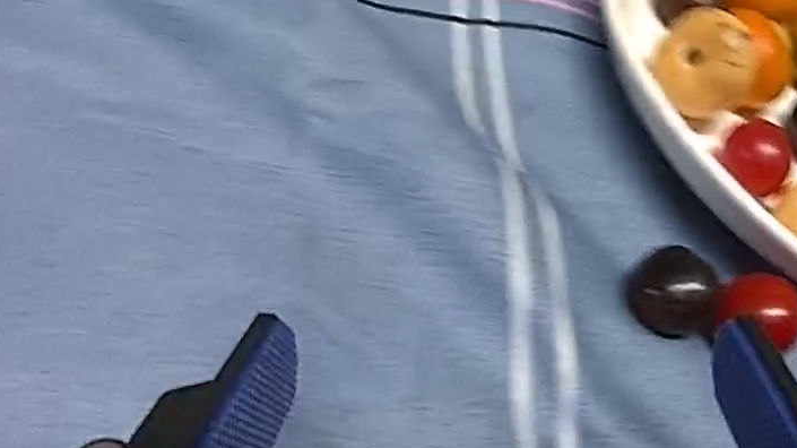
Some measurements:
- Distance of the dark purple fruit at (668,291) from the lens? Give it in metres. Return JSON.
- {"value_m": 0.207}
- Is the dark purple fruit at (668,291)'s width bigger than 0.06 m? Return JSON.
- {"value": false}
